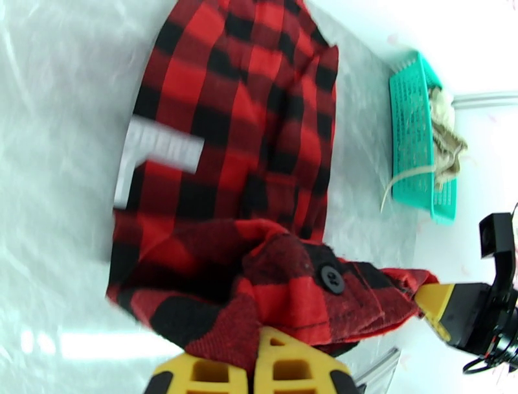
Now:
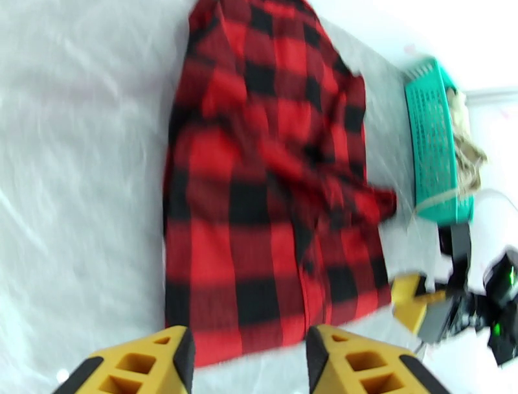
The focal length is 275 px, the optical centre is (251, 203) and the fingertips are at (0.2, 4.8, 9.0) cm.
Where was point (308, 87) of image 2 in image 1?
[281, 40]
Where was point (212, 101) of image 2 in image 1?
[195, 26]
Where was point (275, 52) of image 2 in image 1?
[256, 10]
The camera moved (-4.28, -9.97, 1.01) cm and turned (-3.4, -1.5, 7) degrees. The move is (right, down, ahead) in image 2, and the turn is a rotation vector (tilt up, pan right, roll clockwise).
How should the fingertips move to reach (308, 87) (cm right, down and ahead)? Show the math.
Same point in image 1: (281, 40)
Lens distortion: too large to triangulate
Depth: about 27.7 cm
Right of the camera: about 6.3 cm
Down from the camera: about -12.7 cm
From the fingertips = (right, down, depth) - fingertips = (6.3, -12.7, 27.7) - (0.2, 4.8, 9.0) = (6.1, -17.5, 18.7) cm
Between the fingers? no
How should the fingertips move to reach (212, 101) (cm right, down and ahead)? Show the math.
Same point in image 1: (195, 26)
Lens distortion: too large to triangulate
Depth: about 20.3 cm
Right of the camera: about -3.0 cm
Down from the camera: about -8.0 cm
From the fingertips = (right, down, depth) - fingertips = (-3.0, -8.0, 20.3) - (0.2, 4.8, 9.0) = (-3.2, -12.8, 11.3) cm
Between the fingers? no
